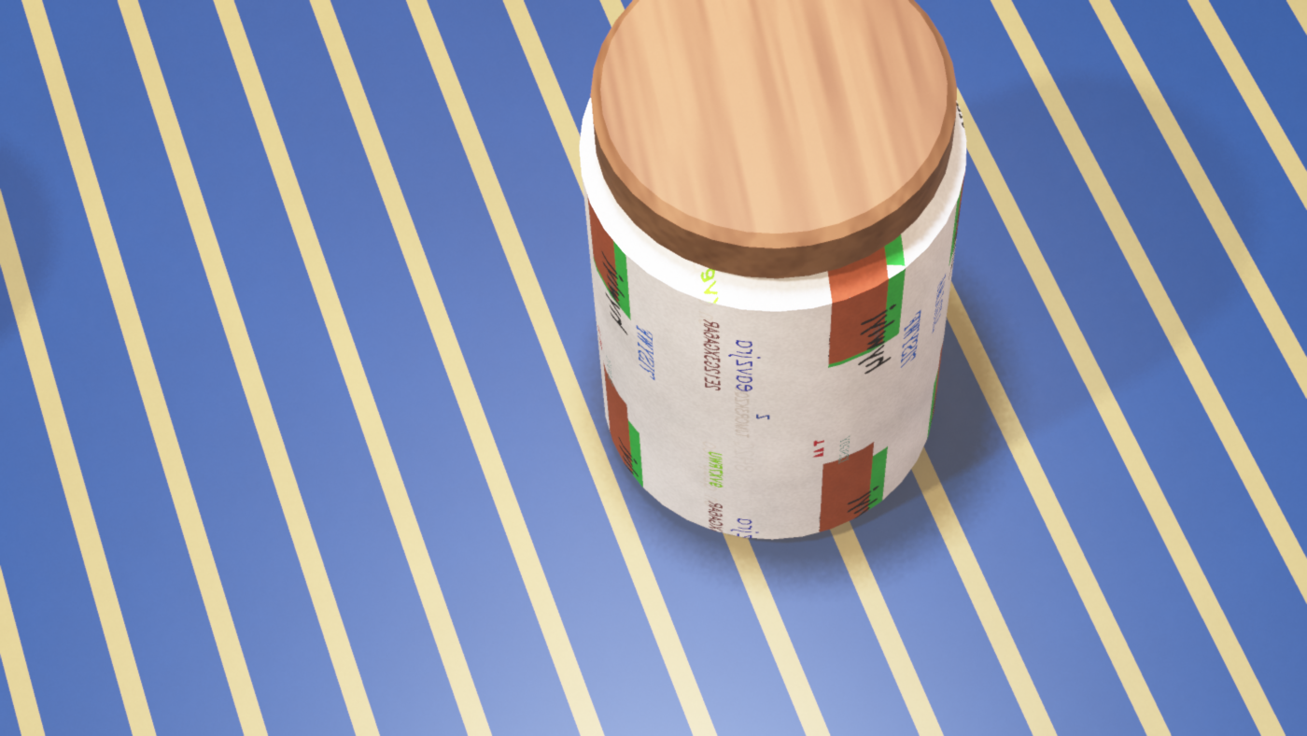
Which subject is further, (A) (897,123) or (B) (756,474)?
(B) (756,474)

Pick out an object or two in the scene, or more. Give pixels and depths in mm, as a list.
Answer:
- jar [771, 251]: 506 mm

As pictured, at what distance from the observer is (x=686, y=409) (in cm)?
56.4

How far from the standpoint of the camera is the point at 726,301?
0.519m

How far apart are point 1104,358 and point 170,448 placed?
0.220 metres

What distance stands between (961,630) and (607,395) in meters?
0.095

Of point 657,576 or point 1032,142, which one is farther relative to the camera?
point 1032,142

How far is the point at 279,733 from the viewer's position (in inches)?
23.43

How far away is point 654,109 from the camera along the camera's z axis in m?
0.518

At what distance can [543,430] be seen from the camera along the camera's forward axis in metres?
0.630

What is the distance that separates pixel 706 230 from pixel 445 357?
0.149 meters

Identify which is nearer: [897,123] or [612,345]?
[897,123]

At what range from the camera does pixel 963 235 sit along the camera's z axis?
2.140ft

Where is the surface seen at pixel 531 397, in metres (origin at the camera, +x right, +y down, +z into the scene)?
(-0.029, 0.007, 0.634)

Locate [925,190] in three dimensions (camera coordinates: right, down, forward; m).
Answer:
(0.052, -0.034, 0.514)

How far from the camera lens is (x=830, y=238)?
1.656 feet

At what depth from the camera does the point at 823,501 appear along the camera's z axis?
0.595 m
